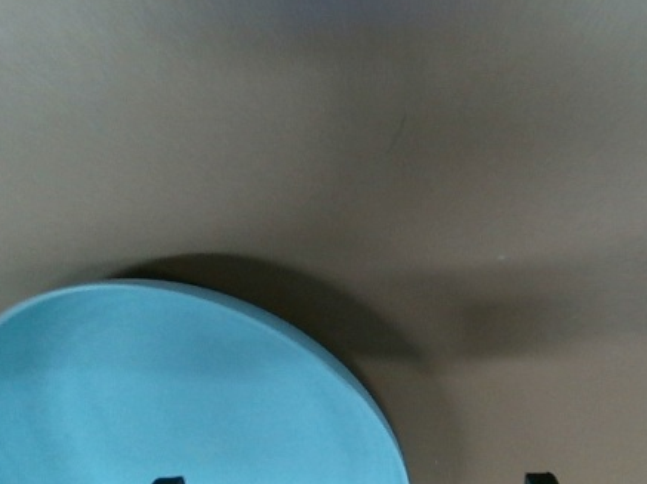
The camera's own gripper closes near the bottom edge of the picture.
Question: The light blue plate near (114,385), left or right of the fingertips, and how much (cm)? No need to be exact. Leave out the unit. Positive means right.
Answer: -12

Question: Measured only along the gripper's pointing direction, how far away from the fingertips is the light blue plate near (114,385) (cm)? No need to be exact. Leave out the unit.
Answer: 10

